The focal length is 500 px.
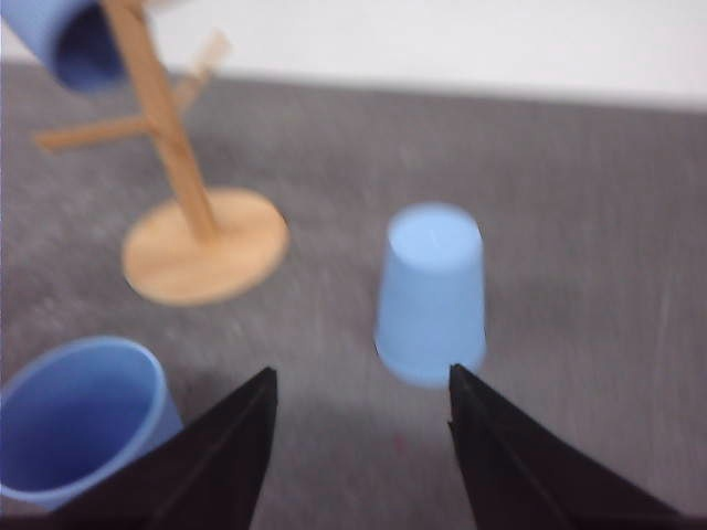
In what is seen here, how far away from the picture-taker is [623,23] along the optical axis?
1.932ft

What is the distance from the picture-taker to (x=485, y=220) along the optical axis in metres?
0.477

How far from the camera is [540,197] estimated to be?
496 millimetres

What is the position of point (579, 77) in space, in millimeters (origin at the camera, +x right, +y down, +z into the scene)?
(276, -237, 641)

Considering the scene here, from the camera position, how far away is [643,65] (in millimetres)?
612

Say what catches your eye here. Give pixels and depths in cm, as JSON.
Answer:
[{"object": "upright cup", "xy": [77, 414], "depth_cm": 28.0}, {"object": "upside-down cup", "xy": [431, 292], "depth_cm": 30.2}]

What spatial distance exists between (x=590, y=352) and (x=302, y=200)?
30.5 cm

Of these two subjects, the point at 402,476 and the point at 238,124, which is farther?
the point at 238,124

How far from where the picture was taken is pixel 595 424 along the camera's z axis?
0.325 meters

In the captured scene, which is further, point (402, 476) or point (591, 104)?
point (591, 104)

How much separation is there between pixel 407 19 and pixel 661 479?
0.583 metres

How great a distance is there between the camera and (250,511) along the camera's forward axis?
10.1 centimetres

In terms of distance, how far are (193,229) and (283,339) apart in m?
0.136

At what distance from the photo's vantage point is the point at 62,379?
267 millimetres

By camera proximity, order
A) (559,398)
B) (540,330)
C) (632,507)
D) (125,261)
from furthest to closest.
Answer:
1. (125,261)
2. (540,330)
3. (559,398)
4. (632,507)

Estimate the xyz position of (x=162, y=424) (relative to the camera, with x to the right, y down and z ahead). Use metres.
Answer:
(-0.096, 0.078, 0.242)

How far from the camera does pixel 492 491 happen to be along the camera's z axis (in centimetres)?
9.4

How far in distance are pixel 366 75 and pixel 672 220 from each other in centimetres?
44.4
